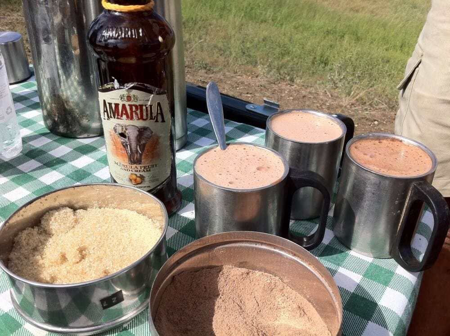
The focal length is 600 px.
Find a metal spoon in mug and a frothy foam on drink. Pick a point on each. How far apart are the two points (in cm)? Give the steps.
Metal spoon in mug: pixel (216, 113), depth ~ 51.8 cm
Frothy foam on drink: pixel (240, 167), depth ~ 47.9 cm
Gap across the image ~ 5.0 cm
Depth gap = 51.8 - 47.9 = 3.9 cm
Straight-line distance = sqrt(gap across the image**2 + depth gap**2) = sqrt(5.0**2 + 3.9**2) = 6.3 cm
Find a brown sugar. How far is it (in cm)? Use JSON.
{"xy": [82, 245], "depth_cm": 45.2}
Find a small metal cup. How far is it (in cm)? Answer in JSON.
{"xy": [257, 204], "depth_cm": 44.6}
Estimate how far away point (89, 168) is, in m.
0.62
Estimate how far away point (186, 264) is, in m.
0.43
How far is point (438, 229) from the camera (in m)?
0.43
